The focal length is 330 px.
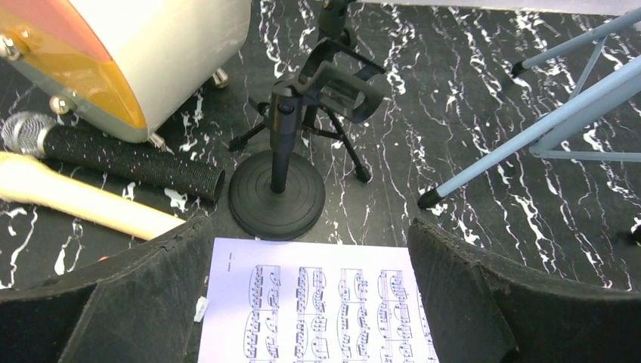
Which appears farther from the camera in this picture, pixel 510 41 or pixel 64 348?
pixel 510 41

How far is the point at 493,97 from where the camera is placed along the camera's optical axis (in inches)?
20.06

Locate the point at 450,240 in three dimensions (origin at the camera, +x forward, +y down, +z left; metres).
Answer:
(0.110, 0.019, -0.046)

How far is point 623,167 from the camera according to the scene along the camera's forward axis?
1.590ft

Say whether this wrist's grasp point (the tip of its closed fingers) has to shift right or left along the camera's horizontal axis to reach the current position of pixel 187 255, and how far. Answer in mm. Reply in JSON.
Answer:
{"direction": "left", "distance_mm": 44}

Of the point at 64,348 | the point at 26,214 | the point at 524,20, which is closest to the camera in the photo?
the point at 64,348

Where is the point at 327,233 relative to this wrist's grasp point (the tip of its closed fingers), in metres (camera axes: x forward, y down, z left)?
(0.231, 0.039, -0.018)

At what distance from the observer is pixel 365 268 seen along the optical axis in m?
0.368

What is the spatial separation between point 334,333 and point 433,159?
25.9 cm

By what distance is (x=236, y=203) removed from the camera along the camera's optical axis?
0.362 m

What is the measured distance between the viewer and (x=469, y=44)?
55.4cm

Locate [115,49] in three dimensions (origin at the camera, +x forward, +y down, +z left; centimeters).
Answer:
(22.5, -9.4, 13.9)

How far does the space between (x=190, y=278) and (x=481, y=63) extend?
0.578m

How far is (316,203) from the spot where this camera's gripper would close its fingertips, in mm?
225

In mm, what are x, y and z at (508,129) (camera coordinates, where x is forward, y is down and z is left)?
(485, -82, -290)

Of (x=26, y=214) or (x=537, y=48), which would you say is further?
(x=537, y=48)

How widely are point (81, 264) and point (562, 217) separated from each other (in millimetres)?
581

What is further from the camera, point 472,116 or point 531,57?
point 531,57

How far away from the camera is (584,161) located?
1.574 feet

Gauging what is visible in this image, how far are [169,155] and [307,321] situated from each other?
0.756 ft

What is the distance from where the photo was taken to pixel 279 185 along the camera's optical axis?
35.1cm

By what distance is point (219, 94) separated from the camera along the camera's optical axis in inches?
17.34

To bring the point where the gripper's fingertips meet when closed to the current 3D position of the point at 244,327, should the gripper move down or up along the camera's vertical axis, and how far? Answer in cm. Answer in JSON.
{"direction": "down", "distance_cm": 12.5}

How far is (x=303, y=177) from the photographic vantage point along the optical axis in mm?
384

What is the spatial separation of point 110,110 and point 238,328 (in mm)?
239

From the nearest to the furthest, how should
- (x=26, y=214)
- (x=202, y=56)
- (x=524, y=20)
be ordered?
(x=202, y=56) < (x=26, y=214) < (x=524, y=20)

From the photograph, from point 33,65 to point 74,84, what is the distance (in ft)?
0.190
